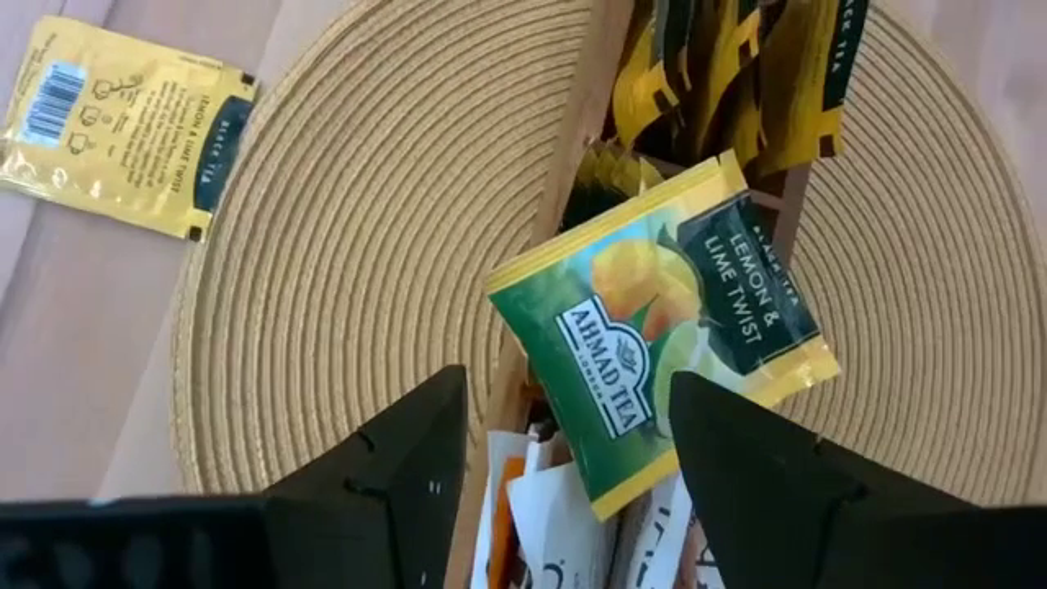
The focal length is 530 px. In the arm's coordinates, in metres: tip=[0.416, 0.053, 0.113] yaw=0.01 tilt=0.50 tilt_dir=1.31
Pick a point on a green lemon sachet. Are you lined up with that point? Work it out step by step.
Green lemon sachet: pixel (665, 355)
Going straight down, the gripper lands at: (562, 389)
Offset right in the picture ≈ 0.025 m
Offset up in the picture ≈ 0.008 m
Picture right, in the arm's axes = (cos(yaw), sin(yaw)) = (cos(0.01), sin(0.01)) = (1.000, 0.010)
Picture up, in the arm's axes = (-sin(yaw), cos(yaw)) = (-0.010, 1.000)
Move = offset right × picture right + offset up × picture up = 0.025 × (1.000, 0.010) + 0.008 × (-0.010, 1.000) = (0.025, 0.008) m
New position = tip + move = (0.416, 0.053) + (0.025, 0.008) = (0.441, 0.061) m
Distance to move = √(0.025² + 0.008²) = 0.026 m
Lined up (within 0.02 m)? 0.026 ≥ 0.02, so no
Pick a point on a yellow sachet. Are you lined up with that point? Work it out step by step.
Yellow sachet: pixel (125, 125)
Going straight down, the gripper lands at: (562, 389)
Offset right in the picture ≈ -0.141 m
Offset up in the picture ≈ 0.089 m
Picture right, in the arm's axes = (cos(yaw), sin(yaw)) = (cos(0.01), sin(0.01)) = (1.000, 0.010)
Picture up, in the arm's axes = (-sin(yaw), cos(yaw)) = (-0.010, 1.000)
Move = offset right × picture right + offset up × picture up = -0.141 × (1.000, 0.010) + 0.089 × (-0.010, 1.000) = (-0.142, 0.088) m
New position = tip + move = (0.416, 0.053) + (-0.142, 0.088) = (0.274, 0.141) m
Distance to move = √((-0.142)² + 0.088²) = 0.167 m
Lined up (within 0.02 m)? 0.167 ≥ 0.02, so no
